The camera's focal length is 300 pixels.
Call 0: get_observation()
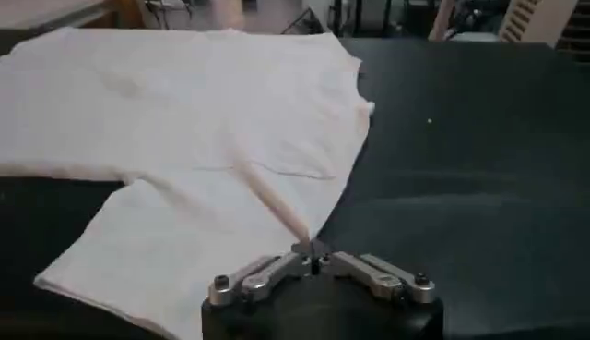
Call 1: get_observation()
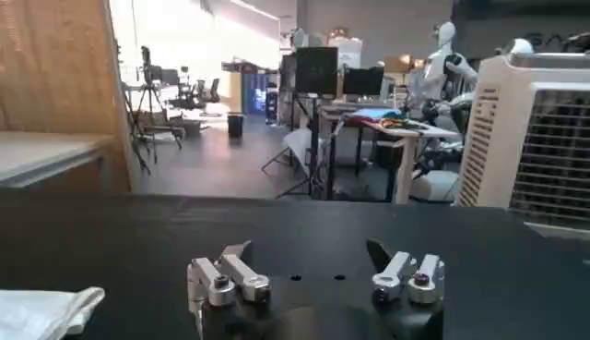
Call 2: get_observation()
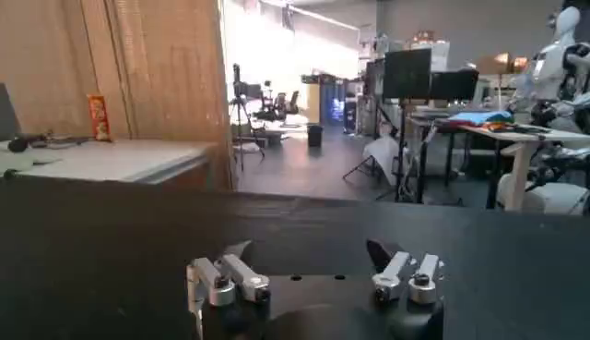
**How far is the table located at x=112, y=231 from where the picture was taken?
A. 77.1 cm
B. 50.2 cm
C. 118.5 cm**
B. 50.2 cm

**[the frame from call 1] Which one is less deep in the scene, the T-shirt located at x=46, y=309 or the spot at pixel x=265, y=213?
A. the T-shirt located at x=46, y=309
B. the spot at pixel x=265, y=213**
A. the T-shirt located at x=46, y=309

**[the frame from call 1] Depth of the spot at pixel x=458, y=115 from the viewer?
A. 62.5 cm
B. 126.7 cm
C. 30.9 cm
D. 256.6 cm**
D. 256.6 cm

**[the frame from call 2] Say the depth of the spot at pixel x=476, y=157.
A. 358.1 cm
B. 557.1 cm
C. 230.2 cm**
A. 358.1 cm

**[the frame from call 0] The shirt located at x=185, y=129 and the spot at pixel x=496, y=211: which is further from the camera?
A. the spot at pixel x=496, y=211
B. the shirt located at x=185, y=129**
B. the shirt located at x=185, y=129

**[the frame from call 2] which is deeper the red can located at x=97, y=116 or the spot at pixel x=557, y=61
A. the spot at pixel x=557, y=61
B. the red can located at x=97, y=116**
A. the spot at pixel x=557, y=61

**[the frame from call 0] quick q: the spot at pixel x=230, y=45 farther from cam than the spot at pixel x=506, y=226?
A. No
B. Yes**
B. Yes

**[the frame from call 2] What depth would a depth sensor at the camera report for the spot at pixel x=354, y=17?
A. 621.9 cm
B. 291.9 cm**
A. 621.9 cm

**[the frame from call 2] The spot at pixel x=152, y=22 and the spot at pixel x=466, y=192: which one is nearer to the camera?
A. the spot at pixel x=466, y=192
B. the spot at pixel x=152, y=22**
B. the spot at pixel x=152, y=22

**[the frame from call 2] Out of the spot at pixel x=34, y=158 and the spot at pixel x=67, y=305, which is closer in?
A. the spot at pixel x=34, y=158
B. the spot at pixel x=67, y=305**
B. the spot at pixel x=67, y=305

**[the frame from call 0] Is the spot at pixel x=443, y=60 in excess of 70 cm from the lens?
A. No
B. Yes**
A. No

